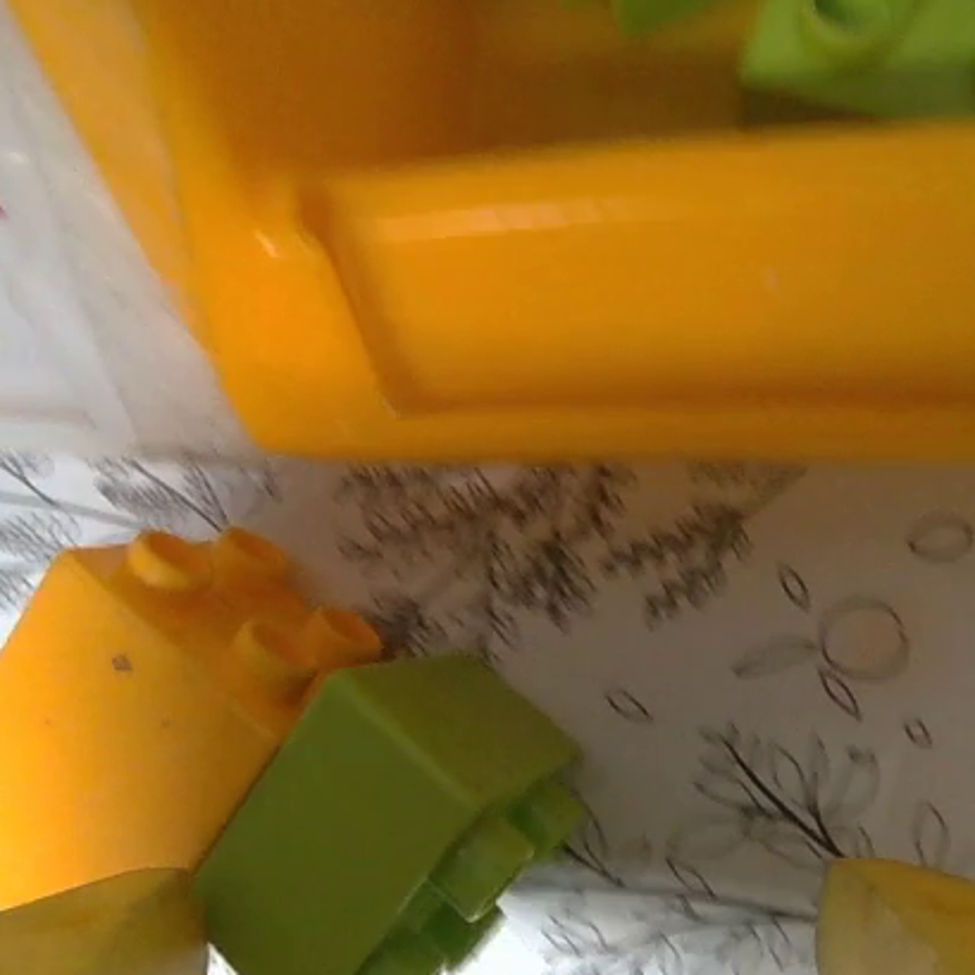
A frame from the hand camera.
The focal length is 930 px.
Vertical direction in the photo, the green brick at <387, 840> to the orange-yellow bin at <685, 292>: up.
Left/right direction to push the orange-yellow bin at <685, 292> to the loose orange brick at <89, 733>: left.
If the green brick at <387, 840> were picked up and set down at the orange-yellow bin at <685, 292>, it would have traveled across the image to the right.
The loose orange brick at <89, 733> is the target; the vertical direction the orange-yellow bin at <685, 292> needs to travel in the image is down.
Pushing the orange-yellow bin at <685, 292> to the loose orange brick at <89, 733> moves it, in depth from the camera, farther
